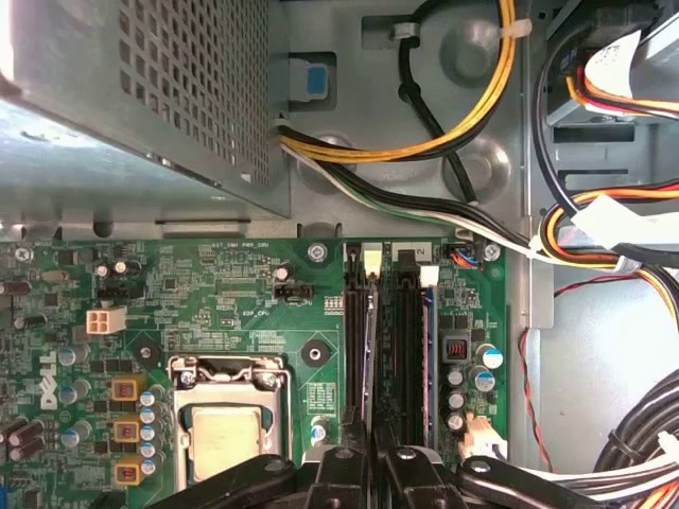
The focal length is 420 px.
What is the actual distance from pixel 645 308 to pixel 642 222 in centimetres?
11.8

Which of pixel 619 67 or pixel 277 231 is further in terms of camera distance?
pixel 277 231

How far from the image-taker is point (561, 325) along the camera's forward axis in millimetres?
188

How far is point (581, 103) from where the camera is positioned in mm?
129

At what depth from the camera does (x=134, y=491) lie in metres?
0.19

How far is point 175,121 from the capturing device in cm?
7.5

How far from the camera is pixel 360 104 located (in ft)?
0.62

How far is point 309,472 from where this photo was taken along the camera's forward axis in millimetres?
97

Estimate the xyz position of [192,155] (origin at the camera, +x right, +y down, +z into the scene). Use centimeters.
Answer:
(-2.9, -2.1, 8.3)

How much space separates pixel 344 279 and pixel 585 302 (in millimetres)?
109

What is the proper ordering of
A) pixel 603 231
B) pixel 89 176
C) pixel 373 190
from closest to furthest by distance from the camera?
1. pixel 89 176
2. pixel 603 231
3. pixel 373 190

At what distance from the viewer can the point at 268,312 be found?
0.18m

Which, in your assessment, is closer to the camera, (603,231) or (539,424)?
(603,231)

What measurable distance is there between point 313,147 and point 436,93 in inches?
2.60

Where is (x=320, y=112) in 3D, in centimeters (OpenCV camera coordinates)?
(-0.8, -6.6, 19.0)

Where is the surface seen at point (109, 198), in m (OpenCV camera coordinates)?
(-0.062, -0.017, 0.114)

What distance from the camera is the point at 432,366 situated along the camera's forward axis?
14.6cm

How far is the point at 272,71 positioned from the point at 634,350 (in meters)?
0.20

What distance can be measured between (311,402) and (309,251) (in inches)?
2.55

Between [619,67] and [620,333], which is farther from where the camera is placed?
[620,333]

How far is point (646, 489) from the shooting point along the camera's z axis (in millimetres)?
121

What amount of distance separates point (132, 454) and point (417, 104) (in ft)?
0.66

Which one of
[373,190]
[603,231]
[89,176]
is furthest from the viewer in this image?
[373,190]
